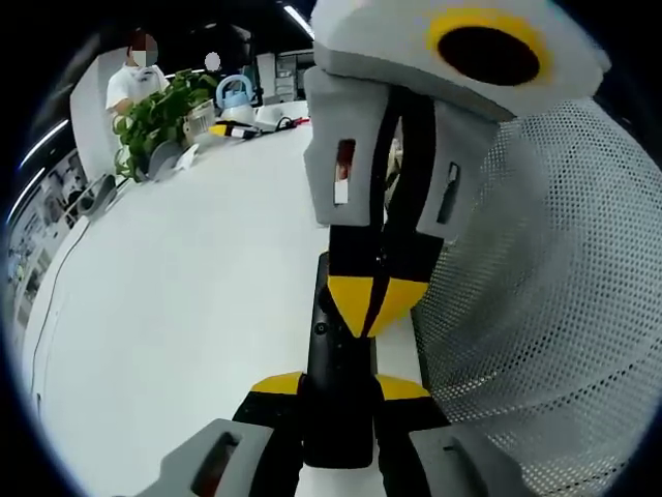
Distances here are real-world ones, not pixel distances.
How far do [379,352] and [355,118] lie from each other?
131 mm

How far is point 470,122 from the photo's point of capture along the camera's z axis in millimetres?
61

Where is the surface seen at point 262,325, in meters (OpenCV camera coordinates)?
(-0.059, 0.042, 0.146)

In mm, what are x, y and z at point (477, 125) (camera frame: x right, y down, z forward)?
(53, -56, 61)

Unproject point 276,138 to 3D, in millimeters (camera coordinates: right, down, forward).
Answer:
(-166, -319, 455)

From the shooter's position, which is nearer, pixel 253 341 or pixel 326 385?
pixel 326 385

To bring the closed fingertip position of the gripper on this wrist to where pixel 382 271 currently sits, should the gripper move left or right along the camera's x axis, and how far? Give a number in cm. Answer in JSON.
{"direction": "right", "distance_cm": 2.0}

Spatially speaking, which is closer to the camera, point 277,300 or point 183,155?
point 277,300

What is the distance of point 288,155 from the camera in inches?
14.24

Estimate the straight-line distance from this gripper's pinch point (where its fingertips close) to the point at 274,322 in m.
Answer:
0.05

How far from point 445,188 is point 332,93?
5.6cm

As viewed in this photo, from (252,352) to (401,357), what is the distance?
10.0cm

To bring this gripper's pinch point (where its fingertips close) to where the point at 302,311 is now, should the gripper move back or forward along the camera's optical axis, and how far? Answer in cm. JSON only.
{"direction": "forward", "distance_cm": 3.1}

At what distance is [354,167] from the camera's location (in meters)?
0.07

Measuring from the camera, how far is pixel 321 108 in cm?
6.1

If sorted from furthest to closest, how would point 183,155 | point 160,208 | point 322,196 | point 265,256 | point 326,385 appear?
point 183,155
point 160,208
point 265,256
point 326,385
point 322,196

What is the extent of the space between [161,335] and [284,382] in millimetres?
134

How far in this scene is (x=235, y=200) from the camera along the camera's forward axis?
0.26 meters

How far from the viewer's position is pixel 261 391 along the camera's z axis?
0.08m

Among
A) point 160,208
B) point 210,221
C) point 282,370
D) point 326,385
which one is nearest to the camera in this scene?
point 326,385

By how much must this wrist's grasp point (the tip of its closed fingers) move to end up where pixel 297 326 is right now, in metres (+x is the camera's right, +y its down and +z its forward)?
(-0.030, -0.009, 0.022)

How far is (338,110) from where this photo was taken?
2.41 inches

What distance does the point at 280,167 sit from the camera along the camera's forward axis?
324 millimetres

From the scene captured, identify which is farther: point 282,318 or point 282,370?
point 282,318

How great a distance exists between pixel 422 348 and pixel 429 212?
103mm

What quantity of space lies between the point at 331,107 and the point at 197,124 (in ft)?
2.10

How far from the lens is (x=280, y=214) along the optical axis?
0.23 m
